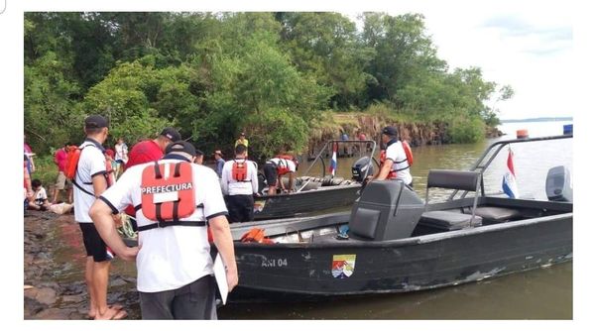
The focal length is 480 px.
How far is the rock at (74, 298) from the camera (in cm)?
478.9
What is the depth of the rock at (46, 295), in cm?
479.1
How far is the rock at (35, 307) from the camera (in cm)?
445.7
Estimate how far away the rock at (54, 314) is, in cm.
428.9
